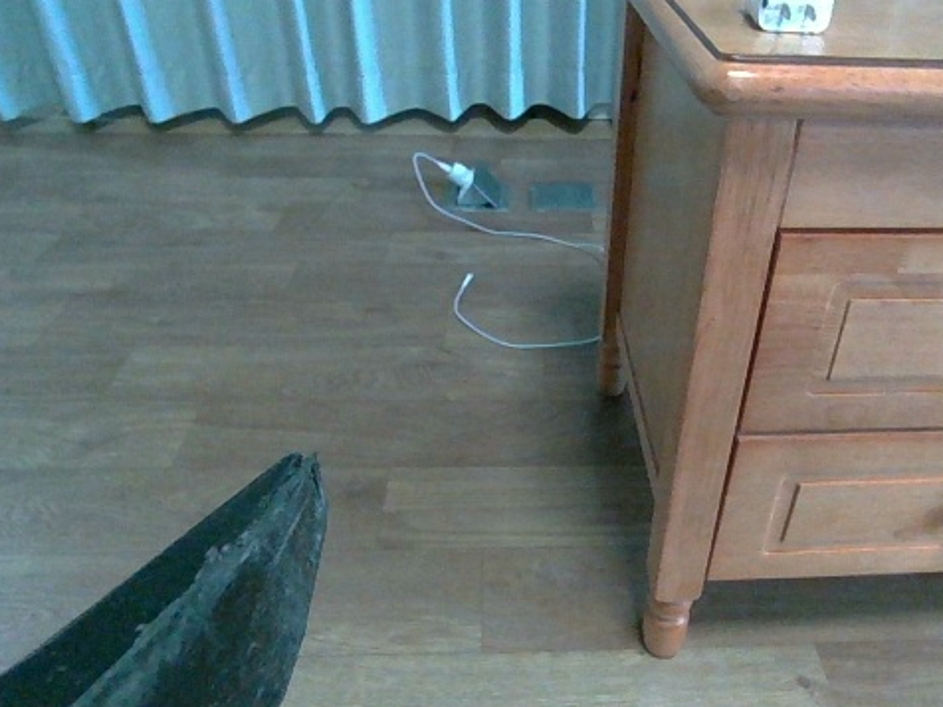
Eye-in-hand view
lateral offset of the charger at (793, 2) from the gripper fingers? Something like 0.113m to the right.
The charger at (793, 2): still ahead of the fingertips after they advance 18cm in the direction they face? Yes
